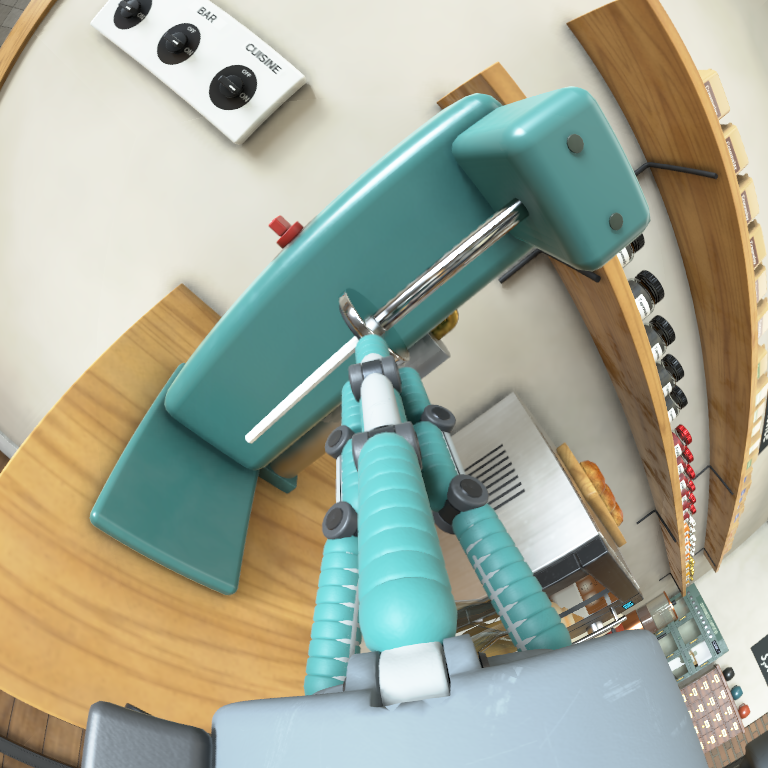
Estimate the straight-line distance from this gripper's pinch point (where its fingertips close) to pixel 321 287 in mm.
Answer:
139

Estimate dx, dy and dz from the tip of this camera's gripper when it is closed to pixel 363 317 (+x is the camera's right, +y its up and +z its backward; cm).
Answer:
(-1.0, 3.8, -2.8)

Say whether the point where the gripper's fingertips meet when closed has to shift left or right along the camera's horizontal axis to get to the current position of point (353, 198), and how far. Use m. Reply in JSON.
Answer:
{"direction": "left", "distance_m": 0.021}

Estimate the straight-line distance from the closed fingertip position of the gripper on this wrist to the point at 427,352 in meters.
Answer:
0.192

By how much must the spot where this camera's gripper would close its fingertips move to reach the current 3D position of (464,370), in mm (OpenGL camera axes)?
(157, 27, -520)

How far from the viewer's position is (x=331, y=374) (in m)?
0.325

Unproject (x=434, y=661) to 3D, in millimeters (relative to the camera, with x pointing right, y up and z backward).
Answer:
(7, -37, -38)

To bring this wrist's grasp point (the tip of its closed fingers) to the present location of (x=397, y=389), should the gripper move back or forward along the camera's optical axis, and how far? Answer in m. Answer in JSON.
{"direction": "back", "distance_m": 0.040}

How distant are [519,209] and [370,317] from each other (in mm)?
111

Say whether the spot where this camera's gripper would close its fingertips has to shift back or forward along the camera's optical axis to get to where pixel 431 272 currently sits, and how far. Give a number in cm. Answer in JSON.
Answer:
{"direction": "forward", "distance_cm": 3.2}

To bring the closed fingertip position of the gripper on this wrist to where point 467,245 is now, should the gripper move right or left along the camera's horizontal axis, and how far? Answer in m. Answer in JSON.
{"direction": "right", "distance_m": 0.050}

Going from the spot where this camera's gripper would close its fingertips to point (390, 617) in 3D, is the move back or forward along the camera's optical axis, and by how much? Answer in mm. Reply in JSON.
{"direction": "back", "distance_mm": 131}

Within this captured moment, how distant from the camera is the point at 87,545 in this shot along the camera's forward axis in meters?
0.205

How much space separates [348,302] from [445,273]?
0.059m

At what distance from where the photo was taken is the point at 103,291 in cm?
52.5

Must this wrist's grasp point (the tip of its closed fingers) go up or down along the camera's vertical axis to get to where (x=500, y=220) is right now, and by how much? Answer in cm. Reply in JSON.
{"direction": "up", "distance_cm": 9.6}

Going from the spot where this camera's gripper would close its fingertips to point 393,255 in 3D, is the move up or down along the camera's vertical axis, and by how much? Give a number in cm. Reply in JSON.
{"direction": "up", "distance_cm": 10.0}

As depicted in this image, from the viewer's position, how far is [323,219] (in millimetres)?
260

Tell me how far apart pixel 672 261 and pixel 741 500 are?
4.717 feet

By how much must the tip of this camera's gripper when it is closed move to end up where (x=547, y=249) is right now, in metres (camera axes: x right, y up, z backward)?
(0.108, 0.088, -0.034)
